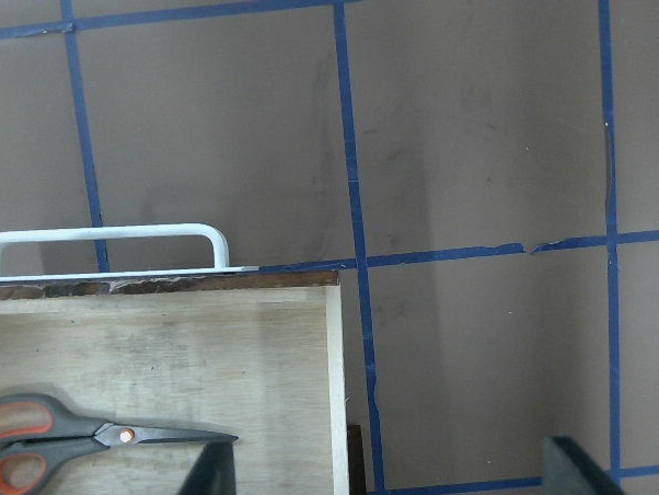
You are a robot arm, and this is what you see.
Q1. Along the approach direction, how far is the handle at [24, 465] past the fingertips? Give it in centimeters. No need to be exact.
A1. Looks like 20 centimeters.

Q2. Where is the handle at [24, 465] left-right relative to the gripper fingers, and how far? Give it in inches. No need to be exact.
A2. Estimate: 10 inches to the left.

